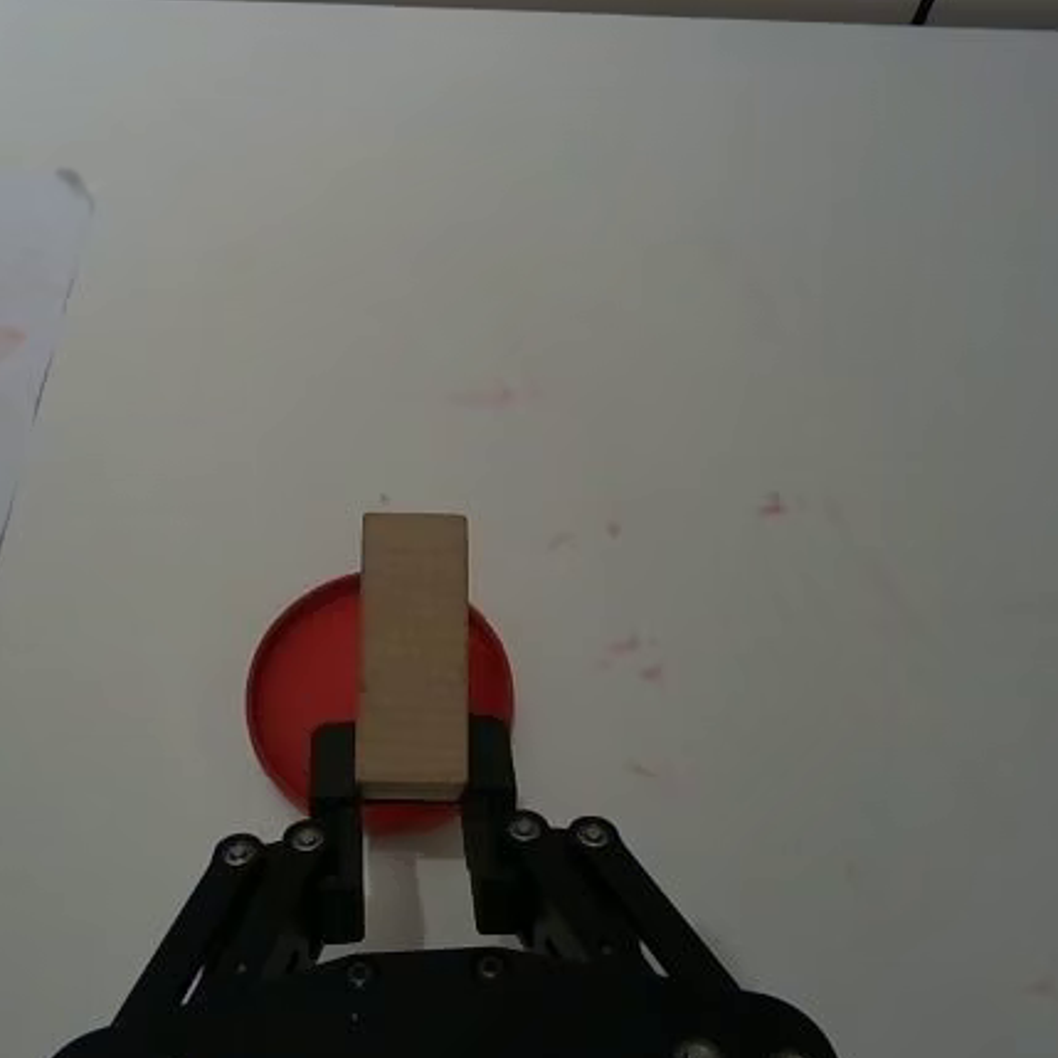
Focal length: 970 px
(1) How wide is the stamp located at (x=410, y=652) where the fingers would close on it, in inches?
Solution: Something like 0.7 inches.
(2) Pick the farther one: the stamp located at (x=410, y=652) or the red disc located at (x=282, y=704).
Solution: The red disc is further.
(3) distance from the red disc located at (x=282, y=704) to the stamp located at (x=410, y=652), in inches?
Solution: About 3.1 inches apart.
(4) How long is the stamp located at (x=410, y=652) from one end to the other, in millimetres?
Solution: It comes to about 48 millimetres.
